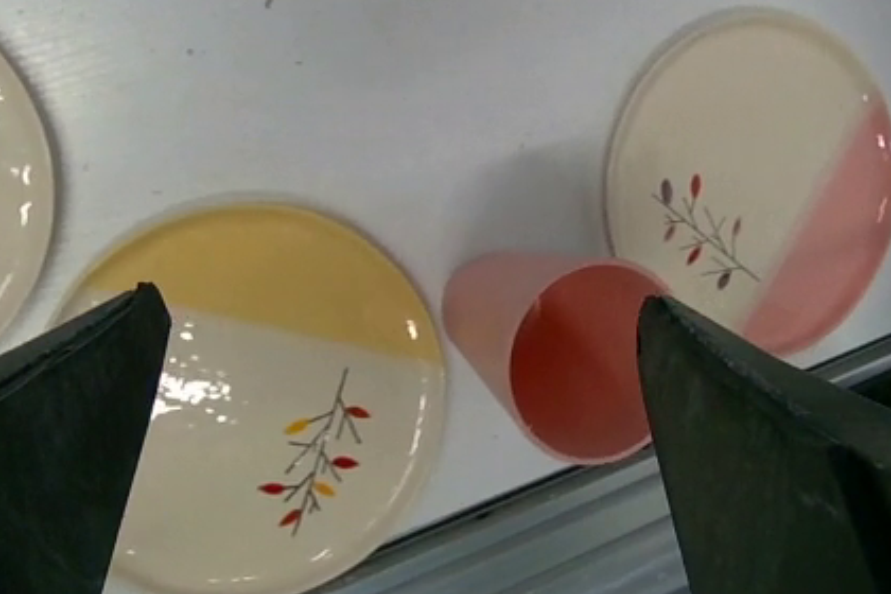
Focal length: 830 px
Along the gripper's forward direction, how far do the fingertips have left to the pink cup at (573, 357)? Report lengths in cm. 13.1cm
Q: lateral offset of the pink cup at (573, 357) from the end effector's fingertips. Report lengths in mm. 76mm to the right
